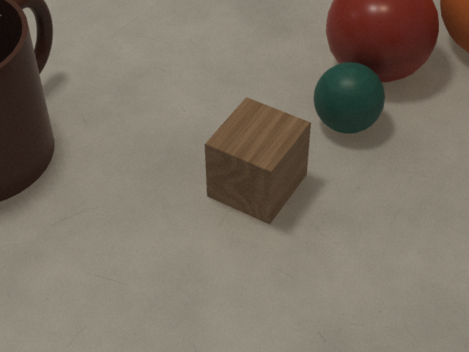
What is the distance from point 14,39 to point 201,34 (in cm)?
14.5

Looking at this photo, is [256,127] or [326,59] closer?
[256,127]

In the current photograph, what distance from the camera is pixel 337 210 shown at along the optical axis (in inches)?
18.88

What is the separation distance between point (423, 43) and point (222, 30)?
147 mm

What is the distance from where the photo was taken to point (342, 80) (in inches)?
19.43

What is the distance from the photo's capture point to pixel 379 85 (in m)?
0.500

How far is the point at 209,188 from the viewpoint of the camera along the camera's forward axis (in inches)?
18.89

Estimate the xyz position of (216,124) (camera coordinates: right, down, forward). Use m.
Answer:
(-0.011, -0.032, 0.528)

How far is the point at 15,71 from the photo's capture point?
0.442m

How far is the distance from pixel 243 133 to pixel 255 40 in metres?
0.143

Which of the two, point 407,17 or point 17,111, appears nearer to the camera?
point 17,111

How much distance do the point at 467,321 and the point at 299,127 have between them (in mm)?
135

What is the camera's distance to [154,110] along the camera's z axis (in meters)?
0.537

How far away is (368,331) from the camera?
425 millimetres

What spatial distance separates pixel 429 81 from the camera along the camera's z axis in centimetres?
55.4

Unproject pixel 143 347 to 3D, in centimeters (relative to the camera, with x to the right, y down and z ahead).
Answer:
(-4.5, 8.5, 41.9)

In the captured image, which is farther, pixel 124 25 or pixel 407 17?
pixel 124 25
